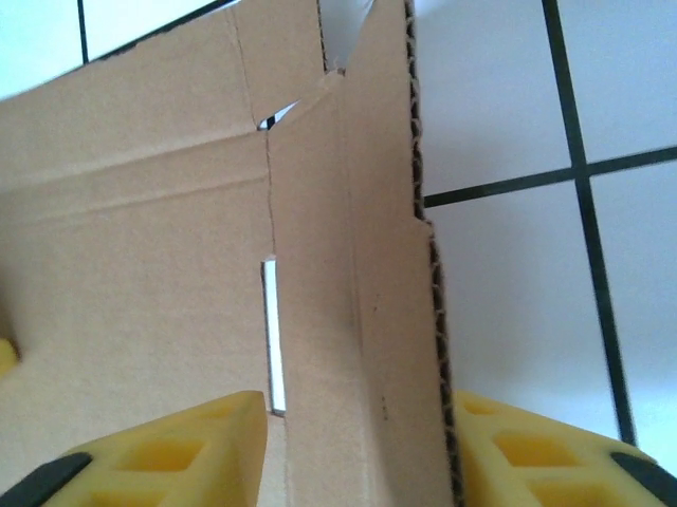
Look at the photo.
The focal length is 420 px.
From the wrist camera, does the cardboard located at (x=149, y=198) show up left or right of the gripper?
left
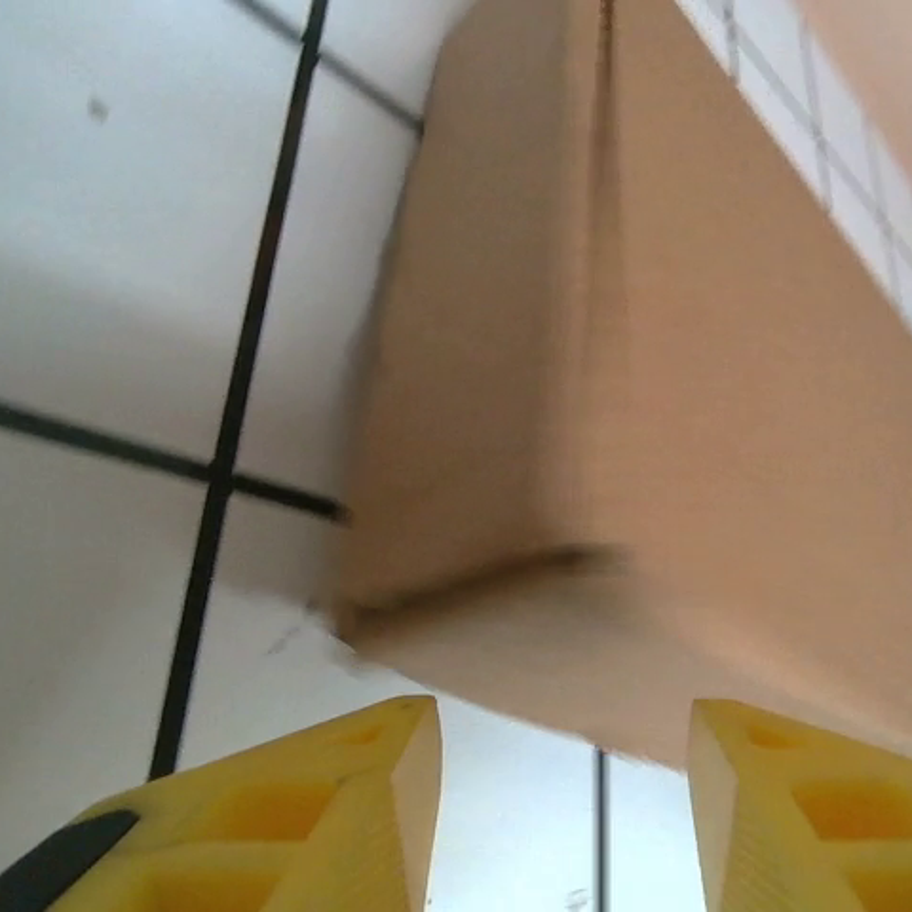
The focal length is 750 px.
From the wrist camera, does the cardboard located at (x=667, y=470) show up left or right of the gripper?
right
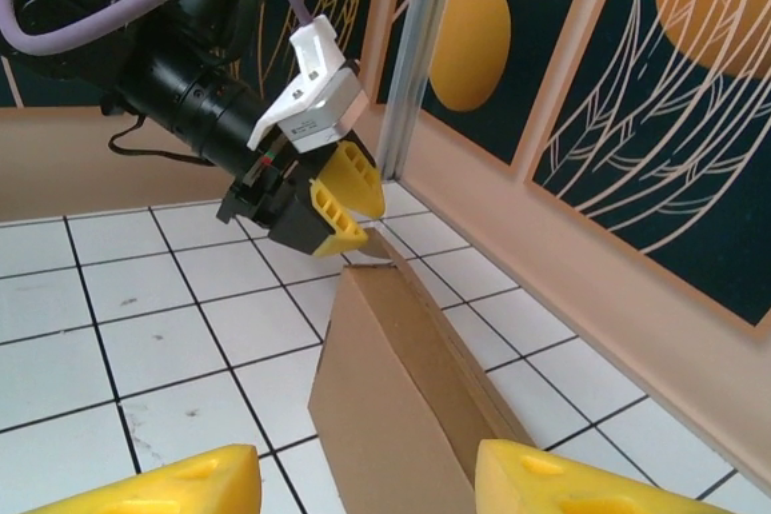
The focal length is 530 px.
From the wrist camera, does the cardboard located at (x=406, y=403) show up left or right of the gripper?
right
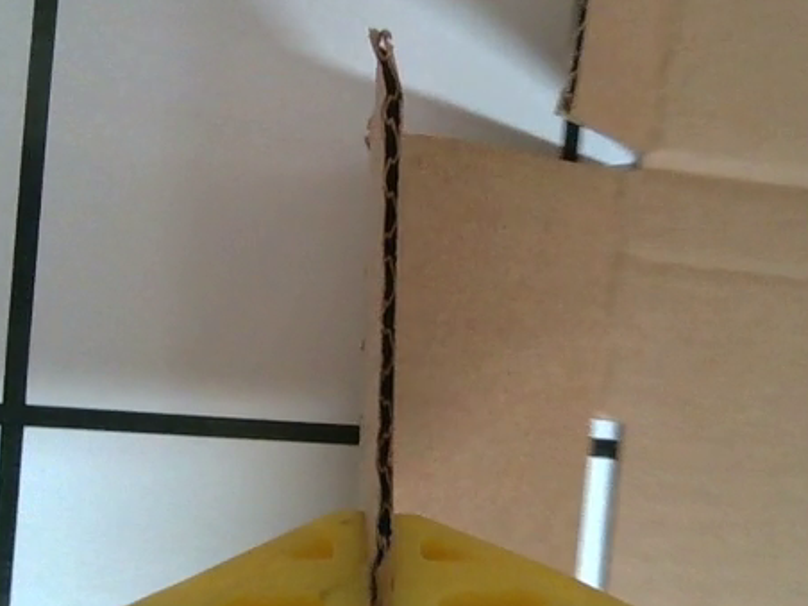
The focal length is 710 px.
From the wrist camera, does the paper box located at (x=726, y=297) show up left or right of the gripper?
right
